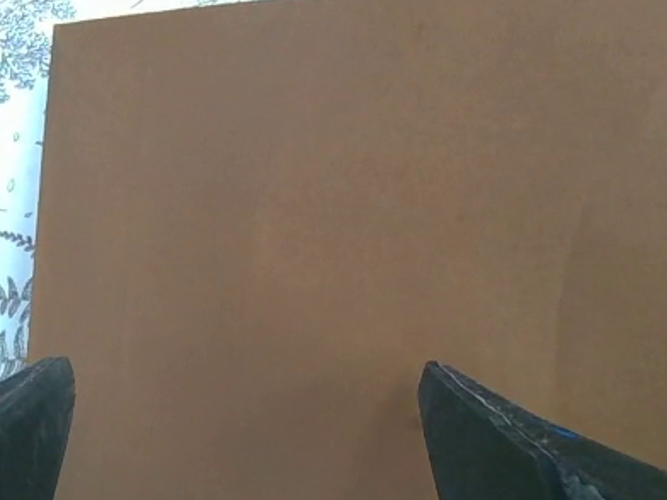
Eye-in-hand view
Quick check: how far is the spot at pixel <97, 165> from the spot at pixel <456, 14> in centimetres?
12.6

Report the depth value at the spot at pixel <598, 293>. I need it in centimetres.
13.8

Depth estimate for the spot at pixel <11, 84>, please. I need it in centimetres.
27.8

